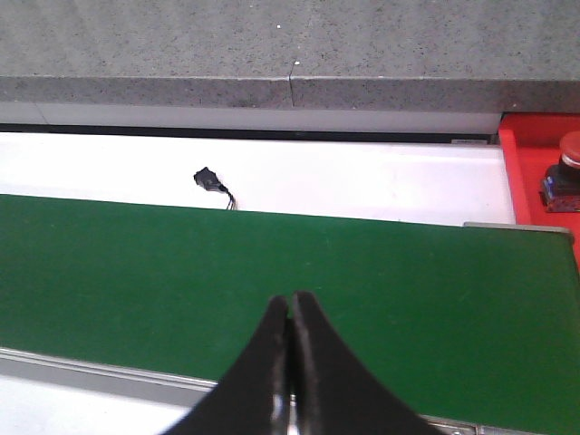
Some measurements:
**So how far away from us is pixel column 337, row 376 in this picture? Reply in plain English.**
Along the camera's viewing axis, pixel column 337, row 376 is 0.075 metres out.

**How far off is pixel column 389, row 23 from whoever took this picture? Reply in plain English.**
The depth of pixel column 389, row 23 is 0.522 metres.

**Report the depth value at pixel column 429, row 68. Reply in plain English.**
Pixel column 429, row 68 has a depth from the camera of 0.455 metres.

**how much further is pixel column 450, row 124 than pixel column 126, row 225 from the cam
Reply in plain English.**
The additional distance from the camera to pixel column 450, row 124, beyond pixel column 126, row 225, is 0.101 metres.

**depth of pixel column 193, row 253
Reply in plain English.**
Seen from the camera, pixel column 193, row 253 lies at a depth of 0.372 metres.

**Distance of pixel column 466, row 320 from the lens? Reply in plain English.**
The distance from the camera to pixel column 466, row 320 is 0.307 metres.

**how far between pixel column 466, row 320 and pixel column 126, row 225
Reply in plain English.**
Between pixel column 466, row 320 and pixel column 126, row 225, the distance is 0.288 metres.

